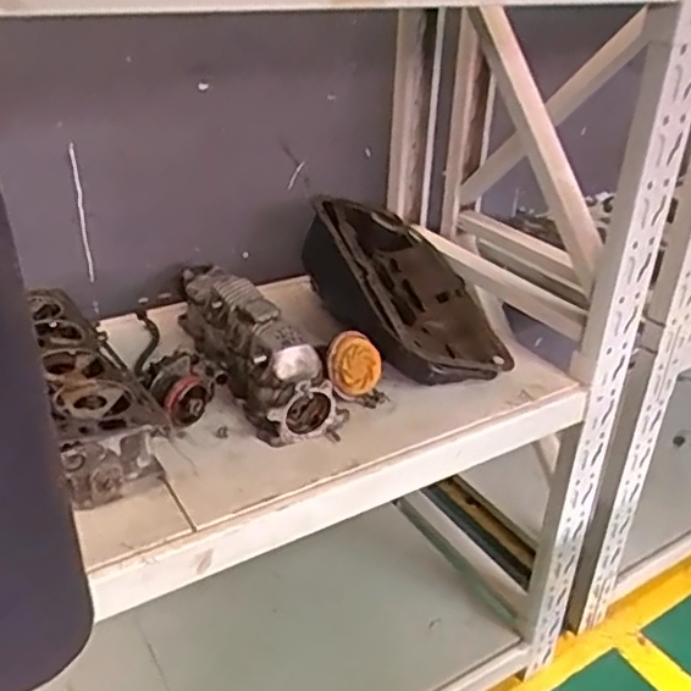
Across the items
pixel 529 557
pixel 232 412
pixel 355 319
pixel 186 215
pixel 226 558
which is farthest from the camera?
pixel 529 557

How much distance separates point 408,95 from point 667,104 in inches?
27.05

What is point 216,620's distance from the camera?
1.52 m

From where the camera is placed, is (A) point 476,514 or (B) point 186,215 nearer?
(B) point 186,215

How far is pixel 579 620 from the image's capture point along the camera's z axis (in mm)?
1617

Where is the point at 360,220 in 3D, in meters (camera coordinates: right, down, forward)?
(0.030, -0.248, 1.434)

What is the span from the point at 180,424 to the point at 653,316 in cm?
84.7

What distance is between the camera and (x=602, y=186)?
1916 mm

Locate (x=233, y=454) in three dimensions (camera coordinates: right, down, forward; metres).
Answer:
(-0.158, 0.154, 1.021)

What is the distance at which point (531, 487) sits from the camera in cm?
172.0

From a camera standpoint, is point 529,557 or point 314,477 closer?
point 314,477

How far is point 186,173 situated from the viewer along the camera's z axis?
1.43 m

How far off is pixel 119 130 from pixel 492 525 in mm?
1278

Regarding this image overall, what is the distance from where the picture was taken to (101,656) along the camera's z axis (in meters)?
1.38

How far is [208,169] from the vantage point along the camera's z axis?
1.43 metres

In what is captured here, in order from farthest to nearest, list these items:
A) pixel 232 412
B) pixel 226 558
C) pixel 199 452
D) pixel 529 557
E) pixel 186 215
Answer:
pixel 529 557 > pixel 186 215 > pixel 232 412 > pixel 199 452 > pixel 226 558

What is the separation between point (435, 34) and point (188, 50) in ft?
1.96

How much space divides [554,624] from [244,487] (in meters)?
0.85

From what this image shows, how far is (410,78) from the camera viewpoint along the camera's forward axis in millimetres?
1628

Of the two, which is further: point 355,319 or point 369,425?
point 355,319

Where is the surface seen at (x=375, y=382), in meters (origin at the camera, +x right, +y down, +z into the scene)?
(0.047, 0.058, 1.125)

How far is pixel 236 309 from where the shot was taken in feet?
3.74

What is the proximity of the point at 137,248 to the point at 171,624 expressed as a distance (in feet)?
2.54
